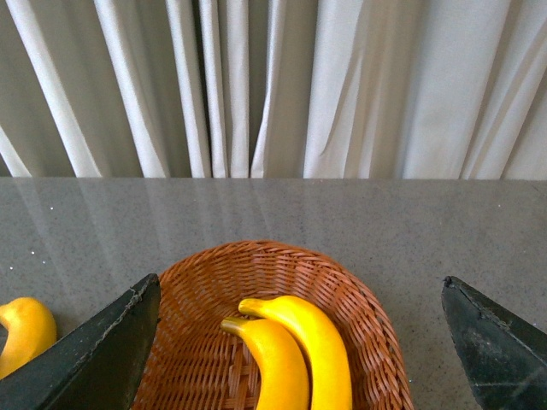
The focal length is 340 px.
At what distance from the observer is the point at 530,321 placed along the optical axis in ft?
1.195

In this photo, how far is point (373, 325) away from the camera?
296 mm

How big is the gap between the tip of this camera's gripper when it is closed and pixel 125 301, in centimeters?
4.8

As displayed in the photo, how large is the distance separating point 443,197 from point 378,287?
0.265 m

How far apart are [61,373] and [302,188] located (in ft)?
1.838

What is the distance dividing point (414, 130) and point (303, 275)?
0.366 m

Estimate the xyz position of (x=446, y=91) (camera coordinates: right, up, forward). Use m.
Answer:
(0.271, 0.184, 0.531)

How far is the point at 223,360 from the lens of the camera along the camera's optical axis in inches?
12.49

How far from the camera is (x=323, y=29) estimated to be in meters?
0.482

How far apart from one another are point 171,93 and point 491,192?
23.03 inches

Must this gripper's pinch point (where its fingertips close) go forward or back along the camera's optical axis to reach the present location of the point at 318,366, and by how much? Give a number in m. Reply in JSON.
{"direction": "forward", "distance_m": 0.171}

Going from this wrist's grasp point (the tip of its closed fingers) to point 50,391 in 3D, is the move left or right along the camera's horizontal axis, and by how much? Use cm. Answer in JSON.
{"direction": "left", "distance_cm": 4.6}

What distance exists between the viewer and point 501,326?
77mm

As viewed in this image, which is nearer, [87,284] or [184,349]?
[184,349]

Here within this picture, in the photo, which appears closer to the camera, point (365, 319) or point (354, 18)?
point (365, 319)

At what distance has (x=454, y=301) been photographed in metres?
0.094

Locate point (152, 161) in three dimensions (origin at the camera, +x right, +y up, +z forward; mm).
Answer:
(-224, 88, 627)

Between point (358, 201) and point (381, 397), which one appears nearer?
point (381, 397)

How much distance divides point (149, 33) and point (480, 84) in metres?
0.519

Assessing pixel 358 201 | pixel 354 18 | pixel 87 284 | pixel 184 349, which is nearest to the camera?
pixel 184 349

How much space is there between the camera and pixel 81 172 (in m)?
0.649

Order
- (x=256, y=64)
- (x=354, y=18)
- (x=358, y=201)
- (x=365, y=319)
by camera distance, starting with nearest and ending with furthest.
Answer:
(x=365, y=319)
(x=354, y=18)
(x=256, y=64)
(x=358, y=201)

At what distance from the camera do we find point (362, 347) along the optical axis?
0.297m

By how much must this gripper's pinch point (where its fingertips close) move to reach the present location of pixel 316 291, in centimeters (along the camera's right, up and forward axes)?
(3.7, -6.5, 25.7)

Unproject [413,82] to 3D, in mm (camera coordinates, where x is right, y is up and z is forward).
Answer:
(225, 204, 546)

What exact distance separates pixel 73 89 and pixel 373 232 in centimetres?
53.7

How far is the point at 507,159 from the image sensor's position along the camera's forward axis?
60.3 centimetres
